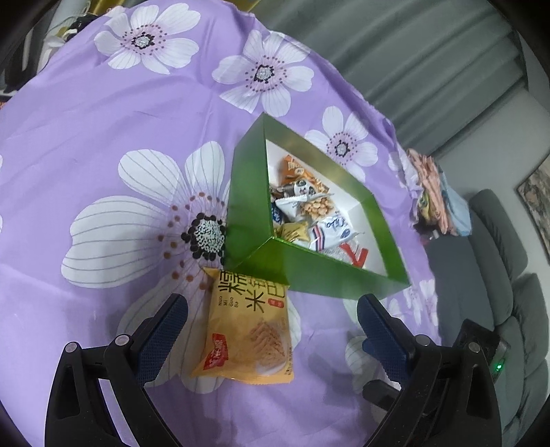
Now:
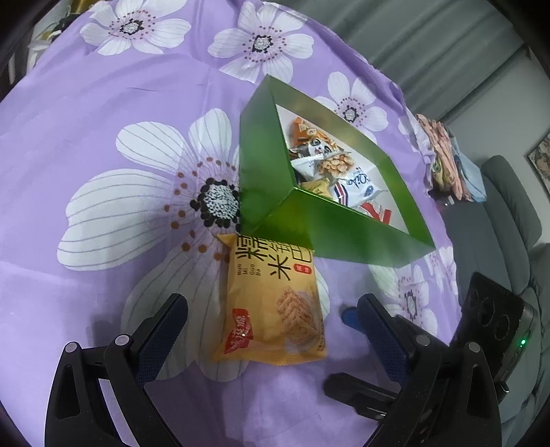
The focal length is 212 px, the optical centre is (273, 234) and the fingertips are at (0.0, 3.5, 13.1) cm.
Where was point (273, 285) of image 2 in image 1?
[248, 316]
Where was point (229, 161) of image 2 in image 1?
[219, 196]
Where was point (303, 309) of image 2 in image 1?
[273, 338]
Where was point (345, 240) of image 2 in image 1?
[319, 279]
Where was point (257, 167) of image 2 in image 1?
[244, 204]
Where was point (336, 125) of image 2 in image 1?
[324, 164]
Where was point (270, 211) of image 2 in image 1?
[250, 251]
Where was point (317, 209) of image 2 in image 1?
[292, 254]
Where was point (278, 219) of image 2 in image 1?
[257, 260]
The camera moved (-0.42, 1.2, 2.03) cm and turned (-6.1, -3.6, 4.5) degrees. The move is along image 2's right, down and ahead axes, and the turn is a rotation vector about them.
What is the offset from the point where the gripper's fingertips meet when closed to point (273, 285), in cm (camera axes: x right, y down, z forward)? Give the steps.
In image 1: (248, 316)
Lens distortion: small
With the camera's turn undone = (248, 316) rotated by (6.1, 3.6, -4.5) degrees = (267, 292)
Shift in y = 292 - 285 = 7 px, too small to triangulate
Depth by eye ≈ 12.1 cm
Right of the camera = (x - centre x) × depth / focal length = (273 - 273) × 12.1 / 212 = 0.0 cm
Down from the camera = (y - centre y) × depth / focal length = (285 - 234) × 12.1 / 212 = 2.9 cm
Offset = (right, down, depth) - fingertips = (0.0, 2.9, 12.1) - (0.0, 3.5, 13.1) = (0.0, -0.6, -1.0) cm
Between the fingers? yes
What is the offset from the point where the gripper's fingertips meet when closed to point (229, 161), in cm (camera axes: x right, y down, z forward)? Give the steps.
In image 1: (219, 196)
Lens distortion: too large to triangulate
Depth by eye ≈ 19.2 cm
Right of the camera ≈ -4.2 cm
Down from the camera ≈ -7.1 cm
Offset = (right, down, depth) - fingertips = (-4.2, -7.1, 19.2) - (0.0, 3.5, 13.1) = (-4.2, -10.6, 6.1) cm
Between the fingers? no
